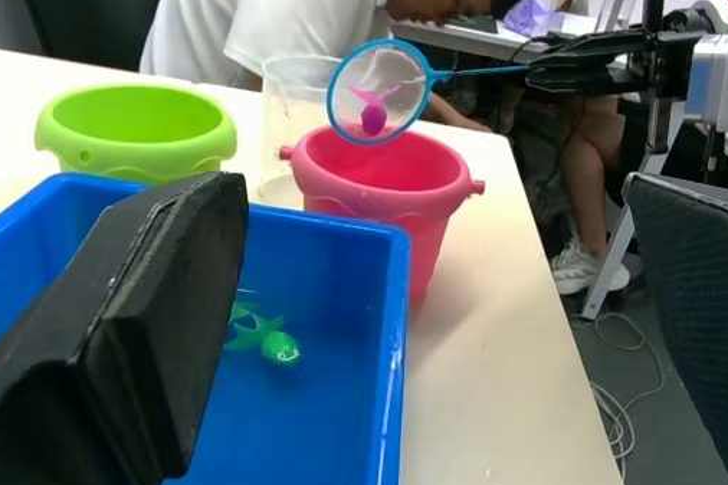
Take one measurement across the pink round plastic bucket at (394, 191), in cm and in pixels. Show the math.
Actual size ~ 10.2 cm
Opposite edges: (319, 129), (444, 233)
Apparent size = sqrt((444 - 319)**2 + (233 - 129)**2) = 163 px
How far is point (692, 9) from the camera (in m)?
0.355
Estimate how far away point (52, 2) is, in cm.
87.5
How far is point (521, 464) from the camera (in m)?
0.276
